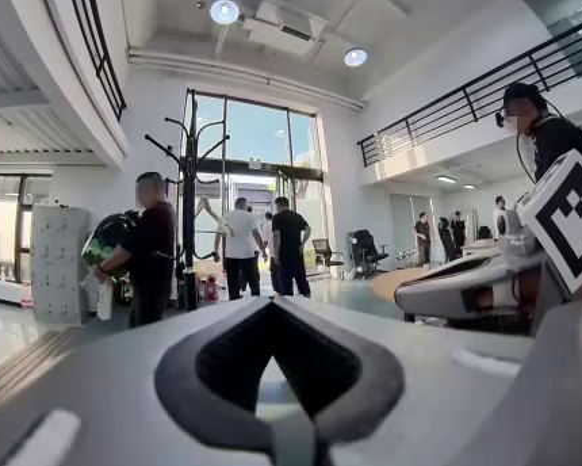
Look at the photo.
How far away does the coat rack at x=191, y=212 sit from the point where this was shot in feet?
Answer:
2.5
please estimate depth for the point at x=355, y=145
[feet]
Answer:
17.1
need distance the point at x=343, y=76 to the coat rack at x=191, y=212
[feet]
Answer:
20.9
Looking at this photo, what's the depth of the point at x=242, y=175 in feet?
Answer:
13.5
